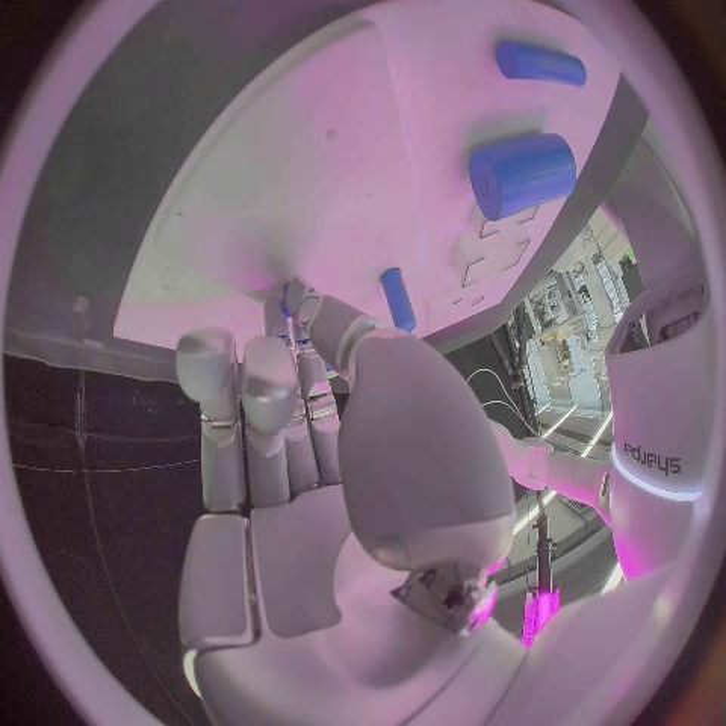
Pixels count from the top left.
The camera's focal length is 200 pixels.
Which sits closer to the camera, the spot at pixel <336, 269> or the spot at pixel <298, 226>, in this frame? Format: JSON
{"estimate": "spot at pixel <298, 226>"}
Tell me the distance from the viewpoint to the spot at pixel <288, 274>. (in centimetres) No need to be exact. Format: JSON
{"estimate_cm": 13}
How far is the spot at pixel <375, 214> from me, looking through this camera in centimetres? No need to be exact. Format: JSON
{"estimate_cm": 11}
